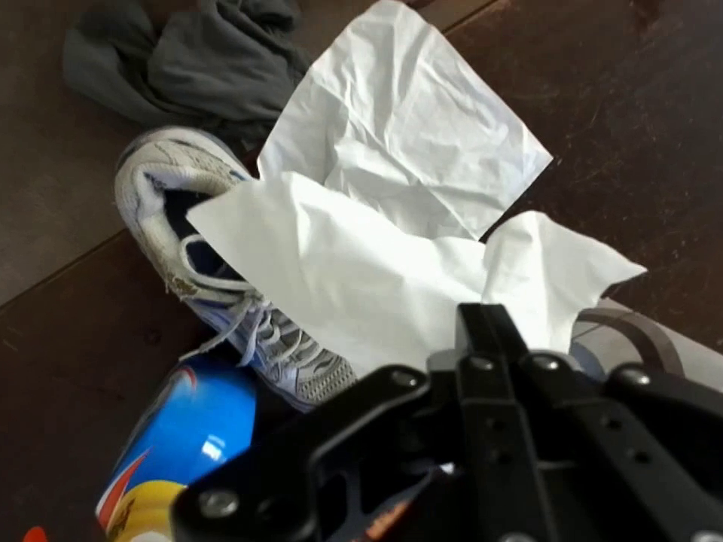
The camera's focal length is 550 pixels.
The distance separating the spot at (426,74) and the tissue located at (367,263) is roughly 31.2cm.
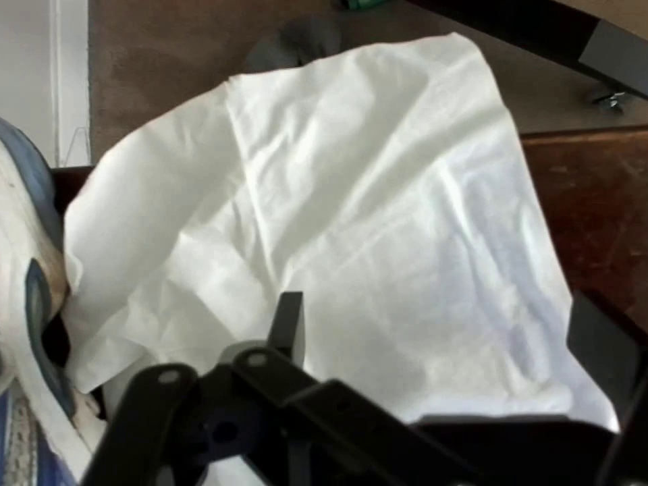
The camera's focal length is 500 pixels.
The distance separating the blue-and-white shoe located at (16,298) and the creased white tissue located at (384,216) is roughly 13.9cm.
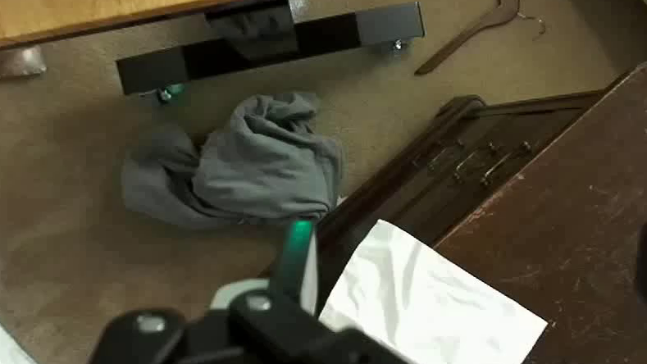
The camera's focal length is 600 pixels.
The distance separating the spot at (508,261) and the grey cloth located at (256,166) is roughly 71.9cm.
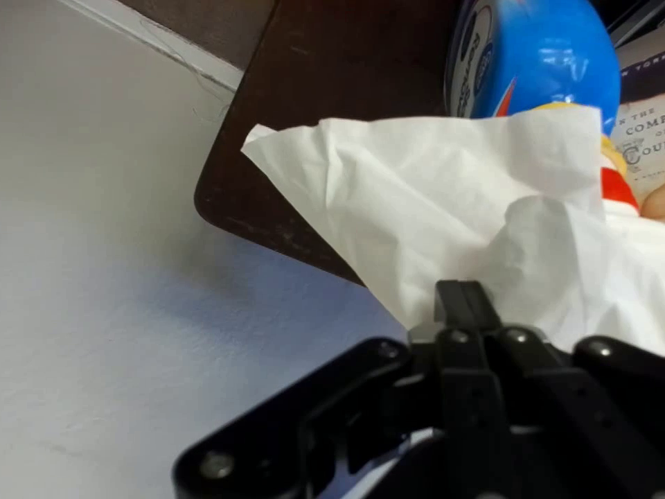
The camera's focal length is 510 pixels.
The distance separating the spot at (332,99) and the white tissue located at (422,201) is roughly 25.5cm.
